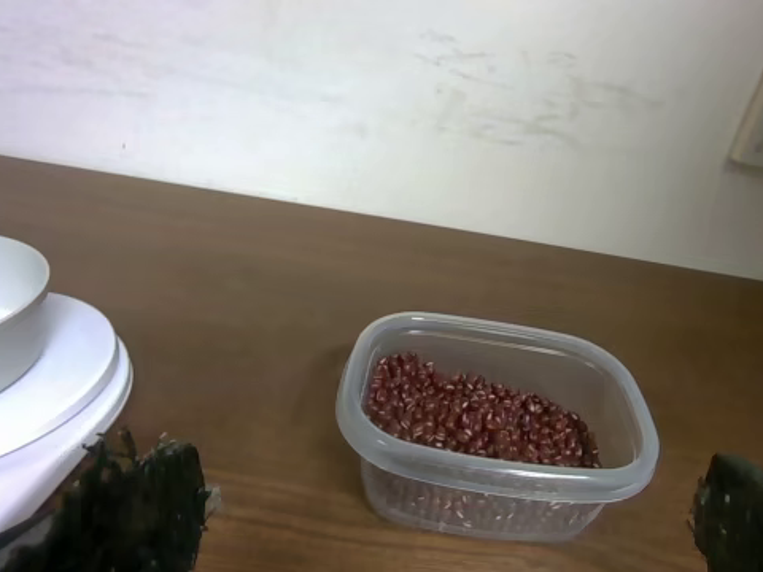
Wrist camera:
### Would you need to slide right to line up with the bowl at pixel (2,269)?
No.

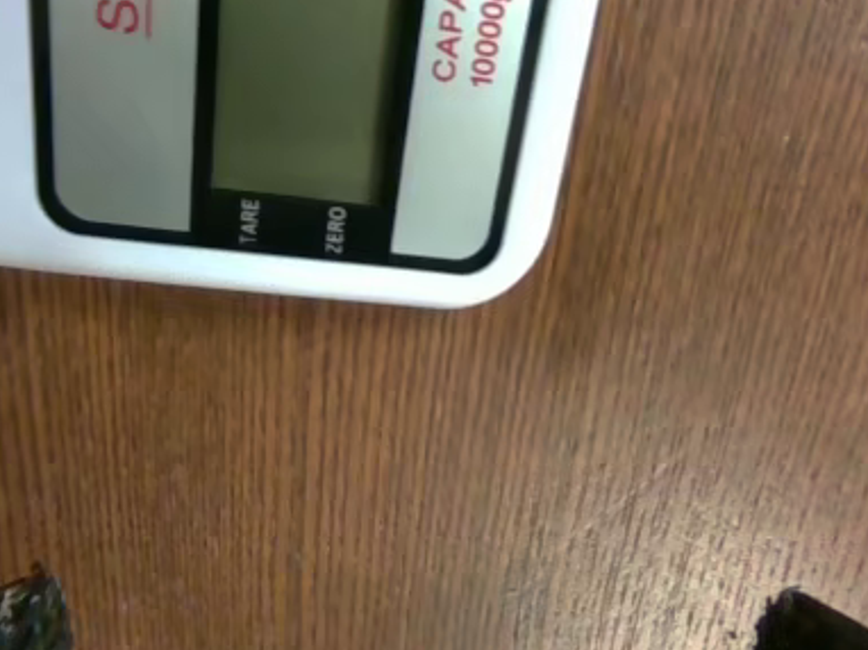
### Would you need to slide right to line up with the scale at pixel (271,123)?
No.

